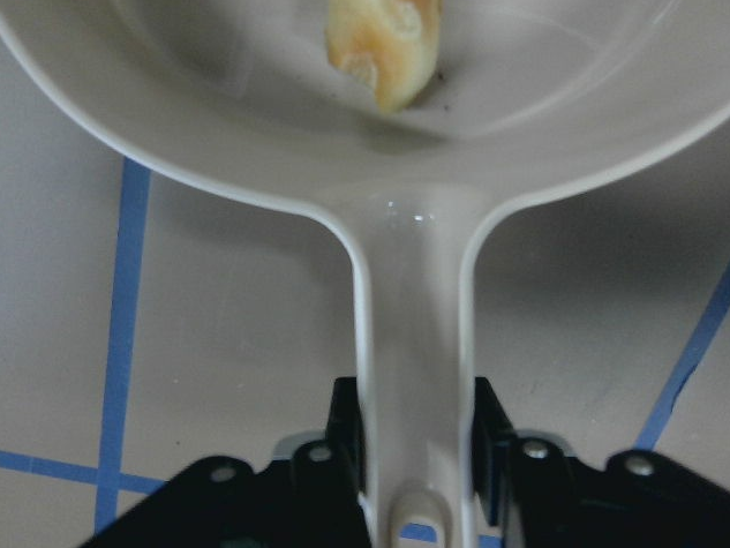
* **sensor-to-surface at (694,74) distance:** 15.4 cm
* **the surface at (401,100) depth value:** 18.4 cm
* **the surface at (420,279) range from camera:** 14.9 cm
